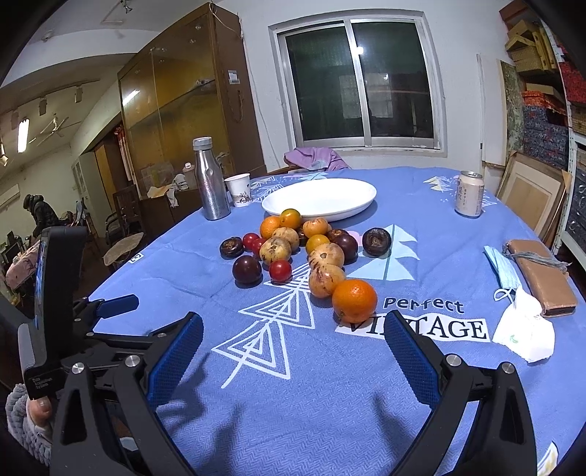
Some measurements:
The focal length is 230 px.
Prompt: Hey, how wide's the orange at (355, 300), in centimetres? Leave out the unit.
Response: 4.4

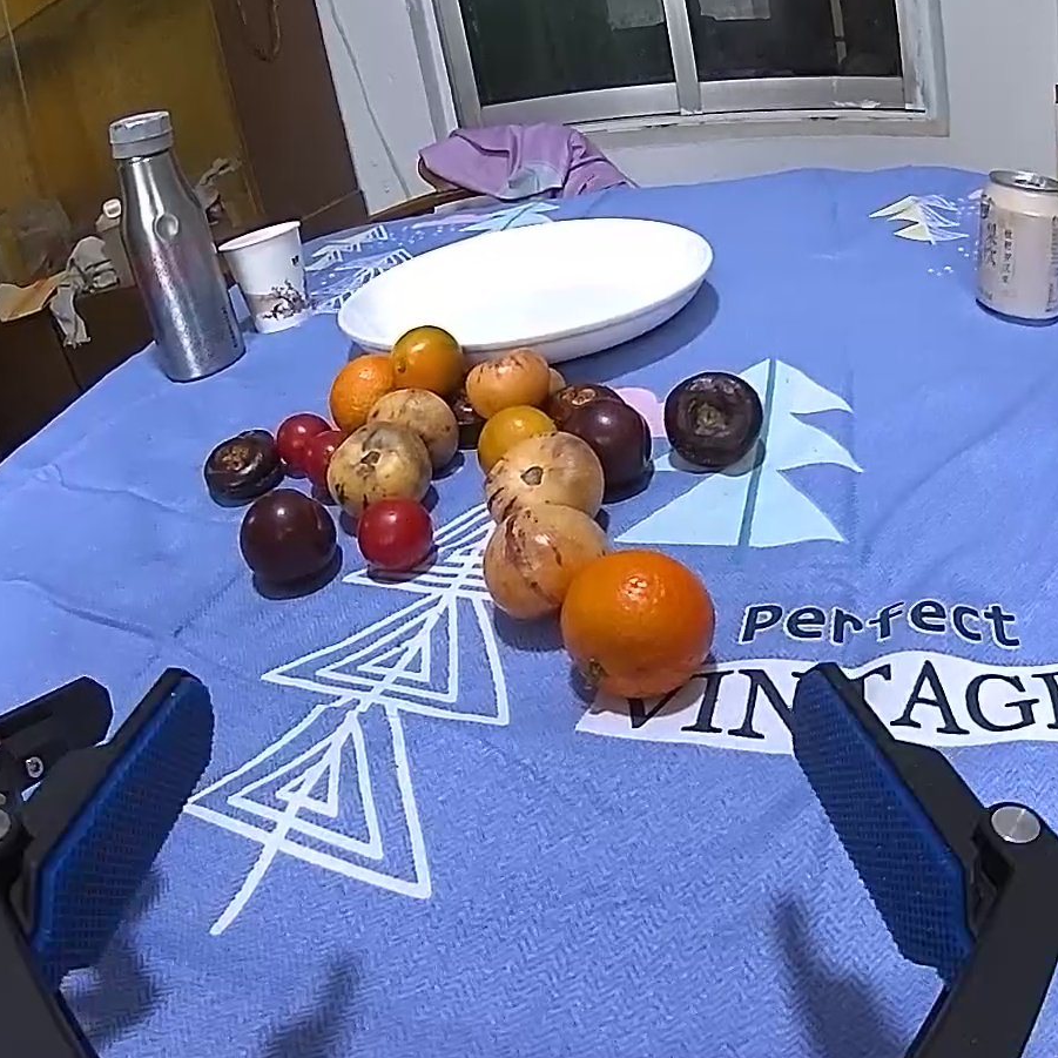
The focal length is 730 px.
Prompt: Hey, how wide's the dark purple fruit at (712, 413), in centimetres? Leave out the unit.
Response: 4.3

